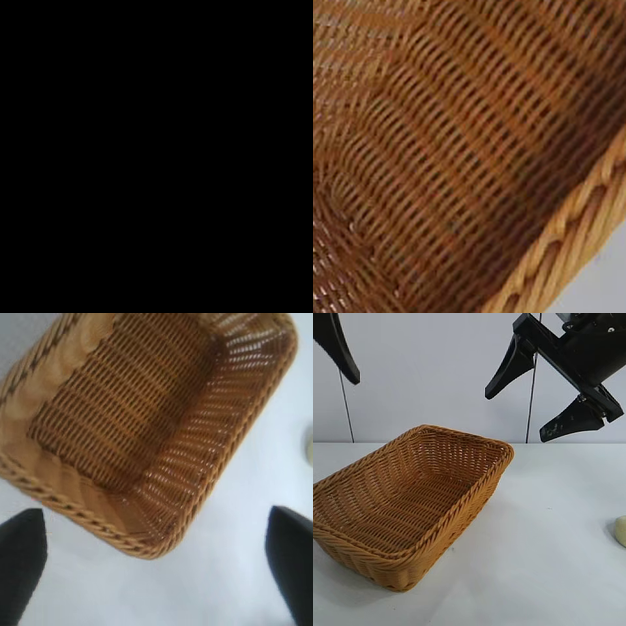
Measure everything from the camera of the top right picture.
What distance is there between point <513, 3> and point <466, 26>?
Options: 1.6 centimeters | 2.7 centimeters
2.7 centimeters
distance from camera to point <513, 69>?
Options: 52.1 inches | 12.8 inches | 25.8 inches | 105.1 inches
12.8 inches
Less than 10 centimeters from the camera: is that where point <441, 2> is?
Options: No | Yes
No
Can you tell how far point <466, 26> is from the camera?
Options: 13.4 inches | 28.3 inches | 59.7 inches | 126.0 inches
13.4 inches
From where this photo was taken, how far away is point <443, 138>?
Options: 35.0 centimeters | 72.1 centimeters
35.0 centimeters
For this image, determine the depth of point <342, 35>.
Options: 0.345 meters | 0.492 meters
0.345 meters
